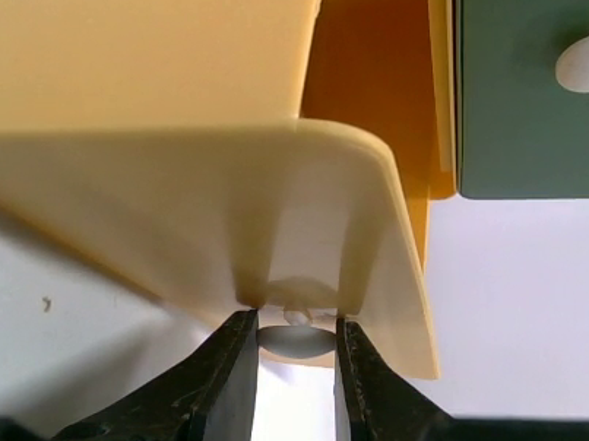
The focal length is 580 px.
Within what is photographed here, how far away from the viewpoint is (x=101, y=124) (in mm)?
75

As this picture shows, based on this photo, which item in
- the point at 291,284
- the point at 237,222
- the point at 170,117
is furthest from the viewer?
the point at 291,284

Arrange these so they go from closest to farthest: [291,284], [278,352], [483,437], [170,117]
[483,437] < [170,117] < [291,284] < [278,352]

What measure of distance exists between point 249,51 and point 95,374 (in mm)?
77

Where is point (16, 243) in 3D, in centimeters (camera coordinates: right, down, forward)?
(-4.8, 0.4, 10.0)

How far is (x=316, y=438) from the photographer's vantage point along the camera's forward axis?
29.4 cm

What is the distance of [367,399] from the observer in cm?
8.8

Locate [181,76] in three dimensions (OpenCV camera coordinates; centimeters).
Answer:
(-1.4, -1.8, 7.6)

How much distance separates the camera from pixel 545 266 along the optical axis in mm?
733

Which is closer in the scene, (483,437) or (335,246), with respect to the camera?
(483,437)

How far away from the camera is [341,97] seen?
26.2 centimetres

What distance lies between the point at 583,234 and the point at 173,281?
730 mm

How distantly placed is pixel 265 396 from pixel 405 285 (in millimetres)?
122

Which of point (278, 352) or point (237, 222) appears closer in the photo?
point (237, 222)

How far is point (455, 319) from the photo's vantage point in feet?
2.419

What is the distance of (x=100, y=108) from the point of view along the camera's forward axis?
7.6cm

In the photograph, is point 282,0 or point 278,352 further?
point 278,352

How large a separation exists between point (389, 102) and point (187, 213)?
18.1cm

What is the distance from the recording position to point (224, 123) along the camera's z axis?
0.072 meters

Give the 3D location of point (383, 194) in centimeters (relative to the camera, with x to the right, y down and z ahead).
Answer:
(1.3, -0.3, 8.1)

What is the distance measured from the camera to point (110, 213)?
3.85 inches

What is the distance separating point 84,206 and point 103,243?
1.6cm

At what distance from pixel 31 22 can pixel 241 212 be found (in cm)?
4.0
